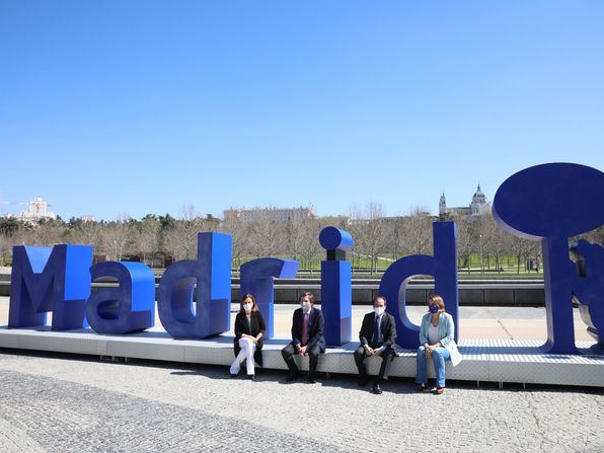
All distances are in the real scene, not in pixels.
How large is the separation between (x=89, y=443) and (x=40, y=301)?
24.9 feet

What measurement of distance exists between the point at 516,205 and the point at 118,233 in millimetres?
62161

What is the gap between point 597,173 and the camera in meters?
8.08

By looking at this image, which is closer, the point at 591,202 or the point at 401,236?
the point at 591,202

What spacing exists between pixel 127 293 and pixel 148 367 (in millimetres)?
2003

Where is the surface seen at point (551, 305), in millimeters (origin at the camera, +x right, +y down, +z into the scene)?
(4418, 1400, 8102)

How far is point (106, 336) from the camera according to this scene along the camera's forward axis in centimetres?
1042

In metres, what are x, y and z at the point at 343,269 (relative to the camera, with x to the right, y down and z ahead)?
(0.82, 0.85, 9.24)

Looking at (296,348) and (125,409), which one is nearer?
(125,409)

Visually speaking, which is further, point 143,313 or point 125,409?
point 143,313

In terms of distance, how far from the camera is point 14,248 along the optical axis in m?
11.5

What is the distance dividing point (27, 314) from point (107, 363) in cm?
368

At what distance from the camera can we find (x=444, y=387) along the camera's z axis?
7.29 meters

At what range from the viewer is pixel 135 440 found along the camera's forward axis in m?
5.27

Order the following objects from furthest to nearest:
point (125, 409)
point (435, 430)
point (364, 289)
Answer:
1. point (364, 289)
2. point (125, 409)
3. point (435, 430)

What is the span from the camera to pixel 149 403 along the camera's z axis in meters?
6.77

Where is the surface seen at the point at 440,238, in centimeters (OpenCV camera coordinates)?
(260, 23, 866)

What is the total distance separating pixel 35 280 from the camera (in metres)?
11.6

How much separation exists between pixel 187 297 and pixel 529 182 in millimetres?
7660

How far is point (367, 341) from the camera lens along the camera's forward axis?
8109 mm

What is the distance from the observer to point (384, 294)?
890cm

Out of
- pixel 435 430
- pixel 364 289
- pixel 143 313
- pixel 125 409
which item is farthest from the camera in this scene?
pixel 364 289

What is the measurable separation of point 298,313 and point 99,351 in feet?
15.1
